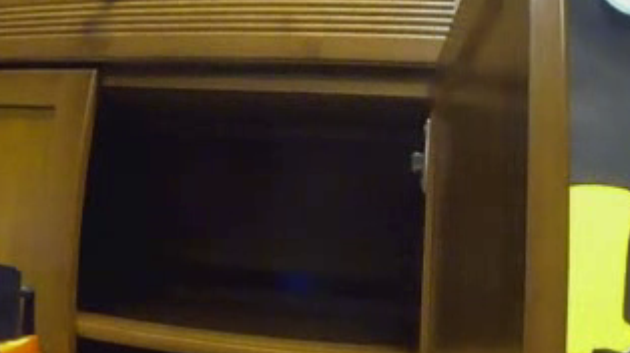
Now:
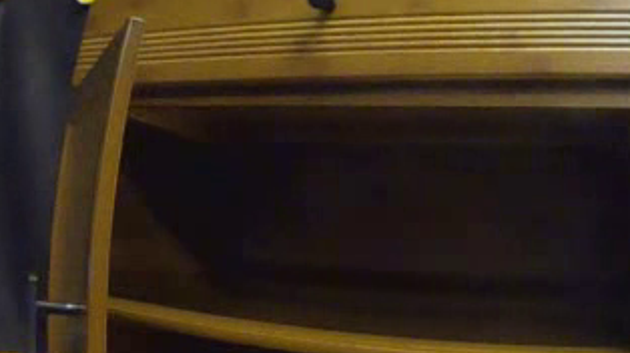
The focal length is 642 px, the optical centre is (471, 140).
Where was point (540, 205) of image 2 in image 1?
[344, 202]
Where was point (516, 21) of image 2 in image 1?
[294, 5]
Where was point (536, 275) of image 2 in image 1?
[338, 273]
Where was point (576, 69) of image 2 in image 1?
[346, 55]
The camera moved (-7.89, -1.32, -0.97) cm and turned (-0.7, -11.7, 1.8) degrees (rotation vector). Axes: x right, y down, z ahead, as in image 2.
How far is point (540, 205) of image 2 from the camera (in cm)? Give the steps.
In image 1: (344, 202)
Lens distortion: too large to triangulate
Depth ≈ 78.2 cm
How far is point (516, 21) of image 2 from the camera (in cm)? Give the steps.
In image 1: (294, 5)
Lens distortion: too large to triangulate
Depth ≈ 49.8 cm
